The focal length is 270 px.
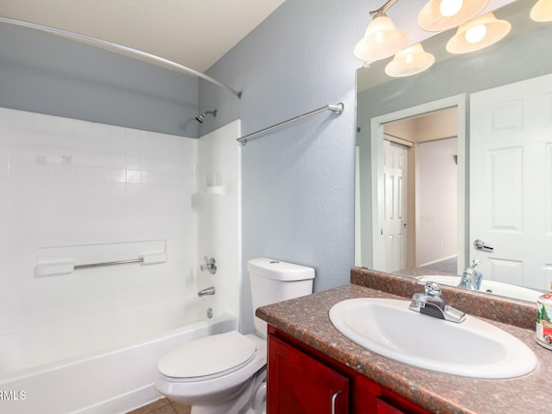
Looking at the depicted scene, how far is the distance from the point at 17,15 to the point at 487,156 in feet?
8.89

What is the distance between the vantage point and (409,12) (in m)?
1.06

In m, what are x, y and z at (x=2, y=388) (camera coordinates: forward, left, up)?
(1.22, 1.28, -0.85)

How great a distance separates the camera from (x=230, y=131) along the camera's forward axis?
6.81 ft

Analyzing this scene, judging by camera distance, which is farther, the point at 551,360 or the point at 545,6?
the point at 545,6

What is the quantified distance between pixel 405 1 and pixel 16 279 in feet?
8.97

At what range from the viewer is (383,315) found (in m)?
0.91

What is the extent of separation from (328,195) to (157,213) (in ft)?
5.57

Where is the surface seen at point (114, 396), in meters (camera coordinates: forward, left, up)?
(1.52, 0.93, -1.08)

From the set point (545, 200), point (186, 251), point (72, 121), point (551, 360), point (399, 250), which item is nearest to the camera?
point (551, 360)

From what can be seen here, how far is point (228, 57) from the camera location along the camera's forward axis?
2.15m

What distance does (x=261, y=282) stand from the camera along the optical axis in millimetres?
1500

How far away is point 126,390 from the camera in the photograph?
5.09ft

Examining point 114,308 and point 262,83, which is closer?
point 262,83

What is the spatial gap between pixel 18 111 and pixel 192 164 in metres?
1.28

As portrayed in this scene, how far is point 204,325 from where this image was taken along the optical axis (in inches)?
72.8

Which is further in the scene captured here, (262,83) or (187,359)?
(262,83)

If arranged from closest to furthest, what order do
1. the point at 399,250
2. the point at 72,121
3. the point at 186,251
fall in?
the point at 399,250 → the point at 72,121 → the point at 186,251

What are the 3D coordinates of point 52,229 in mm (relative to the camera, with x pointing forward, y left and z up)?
(1929, 1642, -164)

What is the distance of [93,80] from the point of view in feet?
6.95

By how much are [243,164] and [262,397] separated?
1412 mm

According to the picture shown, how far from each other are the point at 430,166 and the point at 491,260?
0.38 meters

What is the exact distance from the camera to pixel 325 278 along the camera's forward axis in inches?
53.7
